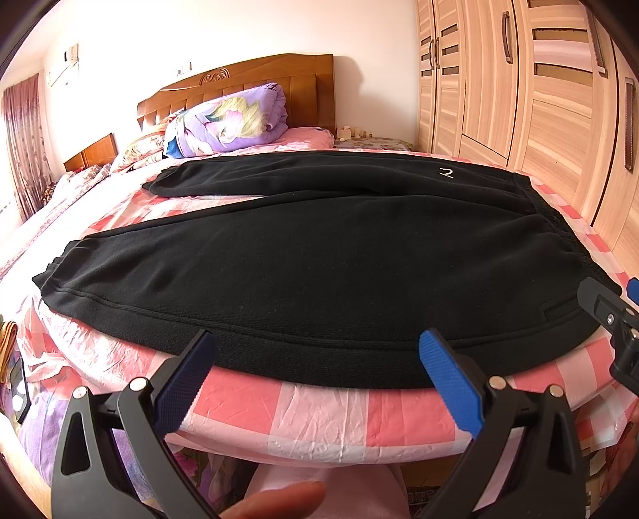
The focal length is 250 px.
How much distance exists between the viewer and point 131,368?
15.2cm

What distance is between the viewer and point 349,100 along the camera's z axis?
146.0 centimetres

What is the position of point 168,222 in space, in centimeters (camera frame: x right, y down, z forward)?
(-22.9, -6.4, 32.4)

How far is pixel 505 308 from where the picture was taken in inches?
6.41

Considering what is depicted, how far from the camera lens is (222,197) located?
0.375 meters

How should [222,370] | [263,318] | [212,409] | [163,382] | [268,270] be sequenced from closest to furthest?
[163,382]
[212,409]
[222,370]
[263,318]
[268,270]

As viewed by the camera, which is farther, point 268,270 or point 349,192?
point 349,192

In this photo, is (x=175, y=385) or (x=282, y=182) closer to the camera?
(x=175, y=385)

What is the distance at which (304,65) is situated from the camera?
49.35 inches

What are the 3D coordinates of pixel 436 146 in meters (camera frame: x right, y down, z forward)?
(0.681, -0.678, 1.192)

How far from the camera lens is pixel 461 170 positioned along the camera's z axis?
1.284 feet

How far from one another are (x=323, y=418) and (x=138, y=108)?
8.511 ft

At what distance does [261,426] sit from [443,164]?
1.667ft

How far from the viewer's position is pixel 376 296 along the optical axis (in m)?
0.195

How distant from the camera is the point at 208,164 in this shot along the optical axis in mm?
530

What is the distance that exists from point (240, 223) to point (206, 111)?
3.806 feet

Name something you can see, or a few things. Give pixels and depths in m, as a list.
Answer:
- pink checkered bedsheet [340,415]: 0.131 m

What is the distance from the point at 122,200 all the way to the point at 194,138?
2.766ft
